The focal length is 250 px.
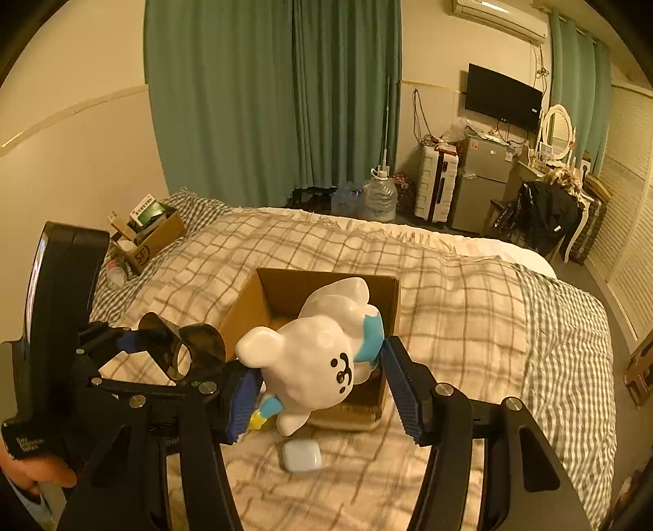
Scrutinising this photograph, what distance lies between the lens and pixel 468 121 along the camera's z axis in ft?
5.255

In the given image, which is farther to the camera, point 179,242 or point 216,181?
point 216,181

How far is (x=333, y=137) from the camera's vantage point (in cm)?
212.9

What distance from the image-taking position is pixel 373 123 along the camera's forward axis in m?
1.960

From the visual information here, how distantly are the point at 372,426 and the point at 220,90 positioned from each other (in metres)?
1.560

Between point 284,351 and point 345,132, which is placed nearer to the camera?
point 284,351

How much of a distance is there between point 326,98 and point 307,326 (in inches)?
94.85

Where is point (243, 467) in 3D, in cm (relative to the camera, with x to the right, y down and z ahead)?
(-11.3, 26.2, 25.4)

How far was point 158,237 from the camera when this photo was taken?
23.24 inches

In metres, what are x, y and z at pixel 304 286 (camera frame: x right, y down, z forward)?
(-0.033, 0.019, 0.386)

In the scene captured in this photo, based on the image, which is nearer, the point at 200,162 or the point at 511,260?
the point at 511,260

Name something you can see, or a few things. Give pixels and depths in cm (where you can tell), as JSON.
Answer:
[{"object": "small white case", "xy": [302, 456], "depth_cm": 25.7}, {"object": "water jug", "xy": [380, 198]}]

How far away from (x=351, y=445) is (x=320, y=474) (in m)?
0.059

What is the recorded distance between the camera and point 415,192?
195.3 cm

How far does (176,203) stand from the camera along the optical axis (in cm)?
76.0

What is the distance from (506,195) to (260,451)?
2.280 m

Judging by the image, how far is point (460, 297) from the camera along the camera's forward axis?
39.5 cm

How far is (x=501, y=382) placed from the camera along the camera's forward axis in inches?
11.45
